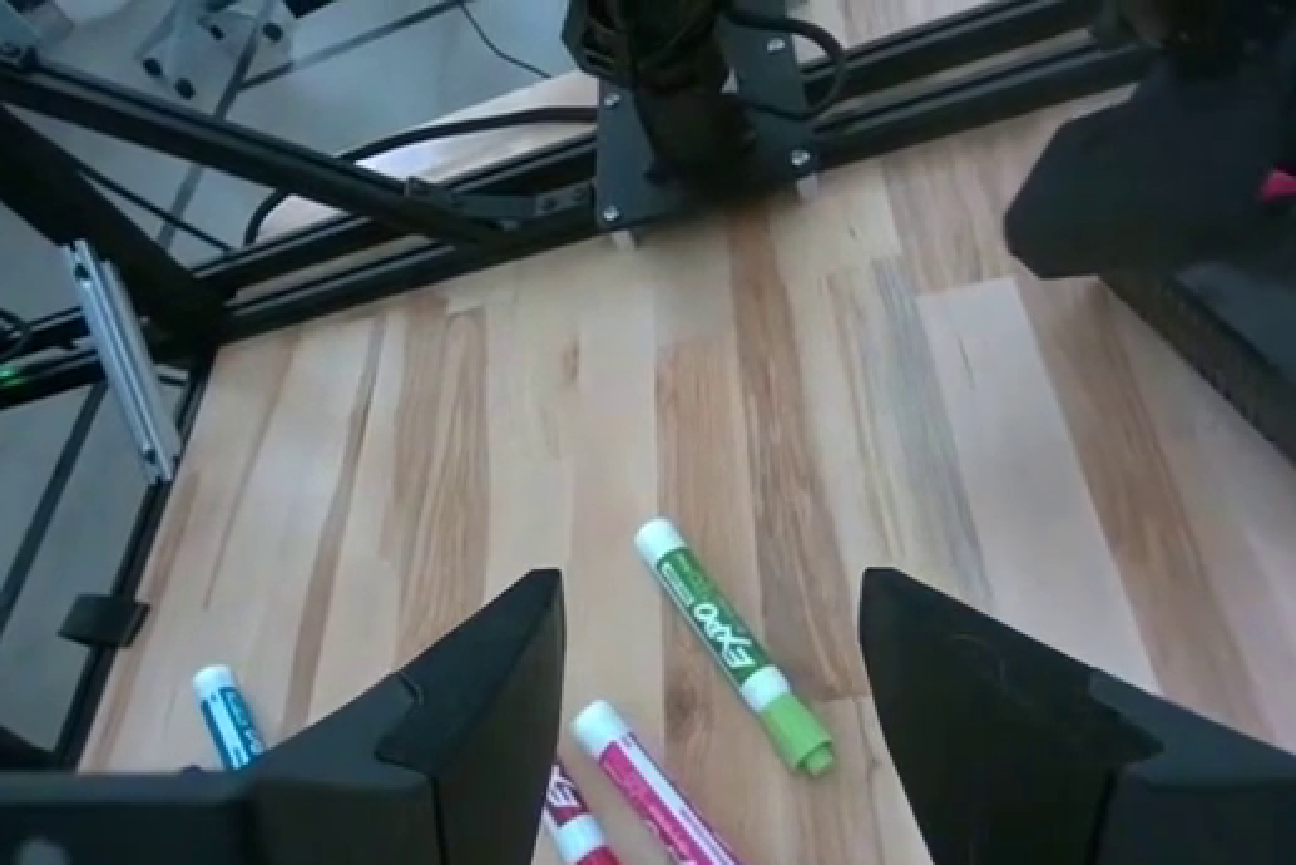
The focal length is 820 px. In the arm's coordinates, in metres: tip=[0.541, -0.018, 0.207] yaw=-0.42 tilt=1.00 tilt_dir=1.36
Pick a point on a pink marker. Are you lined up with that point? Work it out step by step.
Pink marker: pixel (627, 755)
Going straight down, the gripper lands at: (861, 852)
Offset right in the picture ≈ -0.080 m
Offset up in the picture ≈ 0.035 m
Picture right, in the arm's axes = (cos(yaw), sin(yaw)) = (cos(-0.42), sin(-0.42)) = (0.913, -0.408)
Picture up, in the arm's axes = (-sin(yaw), cos(yaw)) = (0.408, 0.913)
Move = offset right × picture right + offset up × picture up = -0.080 × (0.913, -0.408) + 0.035 × (0.408, 0.913) = (-0.059, 0.065) m
Target = tip + move = (0.541, -0.018) + (-0.059, 0.065) = (0.482, 0.047) m
Length of the move = √((-0.059)² + 0.065²) = 0.088 m
Lined up (within 0.02 m)? 0.088 ≥ 0.02, so no
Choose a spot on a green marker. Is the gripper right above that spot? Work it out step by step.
Green marker: pixel (790, 723)
Going straight down, the gripper lands at: (861, 852)
Offset right in the picture ≈ -0.017 m
Offset up in the picture ≈ 0.041 m
Picture right, in the arm's axes = (cos(yaw), sin(yaw)) = (cos(-0.42), sin(-0.42)) = (0.913, -0.408)
Picture up, in the arm's axes = (-sin(yaw), cos(yaw)) = (0.408, 0.913)
Move = offset right × picture right + offset up × picture up = -0.017 × (0.913, -0.408) + 0.041 × (0.408, 0.913) = (0.001, 0.044) m
Target = tip + move = (0.541, -0.018) + (0.001, 0.044) = (0.542, 0.026) m
Length of the move = √(0.001² + 0.044²) = 0.044 m
Lined up (within 0.02 m)? 0.044 ≥ 0.02, so no
